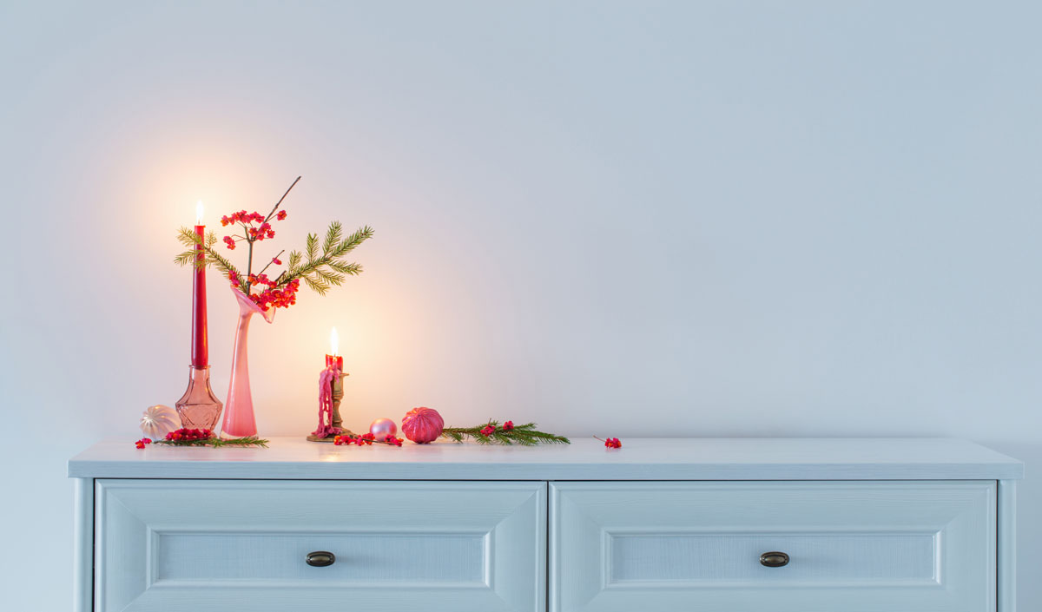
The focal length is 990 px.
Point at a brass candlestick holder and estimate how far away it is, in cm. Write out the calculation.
Location: (334, 411)
Endpoints: (329, 441), (342, 371)
Span in pixels = sqrt((342 - 329)^2 + (441 - 371)^2) = 71 px
Physical span ≈ 11.1 cm
Distance from the camera = focal length * physical span / span in pixels = 990 * 11.1 / 71 = 154.8 cm
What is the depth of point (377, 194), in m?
1.66
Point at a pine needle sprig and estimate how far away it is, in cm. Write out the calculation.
Location: (504, 435)
Endpoints: (442, 431), (570, 440)
Span in pixels = sqrt((570 - 442)^2 + (440 - 431)^2) = 128 px
Physical span ≈ 19.9 cm
Distance from the camera = focal length * physical span / span in pixels = 990 * 19.9 / 128 = 153.9 cm
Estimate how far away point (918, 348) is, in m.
1.68
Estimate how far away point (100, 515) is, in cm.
136.7
